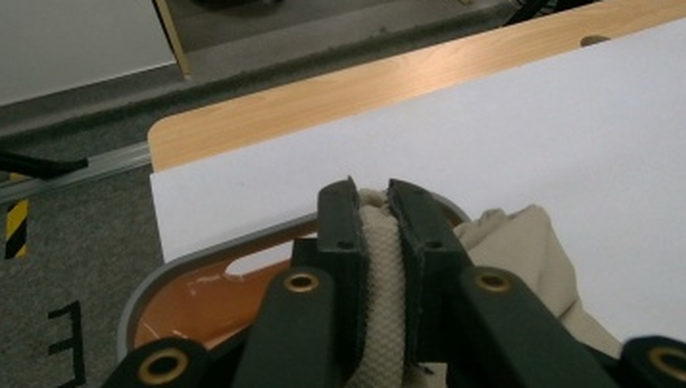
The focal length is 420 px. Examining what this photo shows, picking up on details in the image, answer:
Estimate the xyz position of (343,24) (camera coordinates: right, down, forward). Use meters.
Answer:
(-0.001, -0.657, 1.601)

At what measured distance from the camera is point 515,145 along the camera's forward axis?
396 millimetres

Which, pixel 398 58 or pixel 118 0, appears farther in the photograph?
pixel 118 0

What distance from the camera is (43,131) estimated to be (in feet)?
3.96

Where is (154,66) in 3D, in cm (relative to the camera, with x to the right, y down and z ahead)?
(-61.9, -42.1, 133.5)

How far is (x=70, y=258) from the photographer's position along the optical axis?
0.99 metres

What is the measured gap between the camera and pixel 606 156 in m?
0.39

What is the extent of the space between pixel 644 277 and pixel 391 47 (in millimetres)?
1351

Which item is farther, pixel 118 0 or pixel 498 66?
pixel 118 0

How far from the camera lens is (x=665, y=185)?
370 millimetres

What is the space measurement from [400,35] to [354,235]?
161.0 cm

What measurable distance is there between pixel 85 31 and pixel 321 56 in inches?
29.21

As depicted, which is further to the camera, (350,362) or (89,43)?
(89,43)

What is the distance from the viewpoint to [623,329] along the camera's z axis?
292 millimetres

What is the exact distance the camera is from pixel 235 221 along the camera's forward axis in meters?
0.34

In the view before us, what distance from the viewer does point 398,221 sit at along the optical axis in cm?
9.5

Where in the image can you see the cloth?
[504,258]

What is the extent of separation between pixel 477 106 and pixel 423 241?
37.8cm
